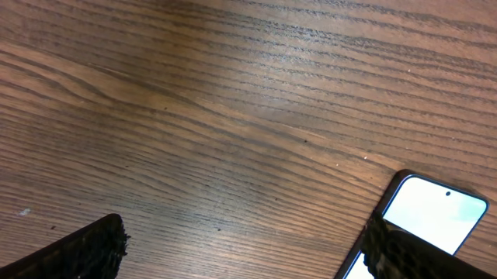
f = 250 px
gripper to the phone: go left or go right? Right
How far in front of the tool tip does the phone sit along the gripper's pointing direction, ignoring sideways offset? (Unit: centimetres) About 6.6 centimetres
